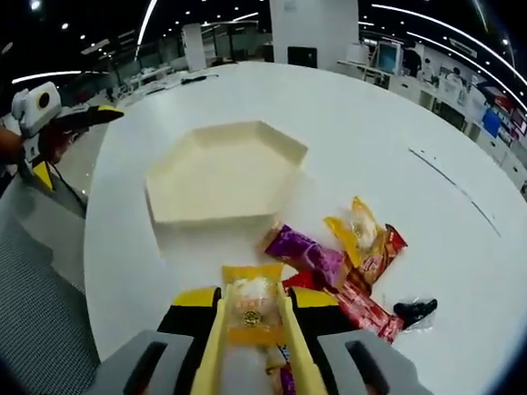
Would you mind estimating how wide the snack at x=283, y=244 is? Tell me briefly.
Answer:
Width-wise, the snack at x=283, y=244 comes in at 2.8 cm.
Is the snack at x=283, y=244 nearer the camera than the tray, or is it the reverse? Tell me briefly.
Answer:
Of the snack at x=283, y=244 and the tray, the camera is closer to the snack.
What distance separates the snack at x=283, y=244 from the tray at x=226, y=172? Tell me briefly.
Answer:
A string stretched from the snack at x=283, y=244 to the tray at x=226, y=172 would measure 13.9 cm.
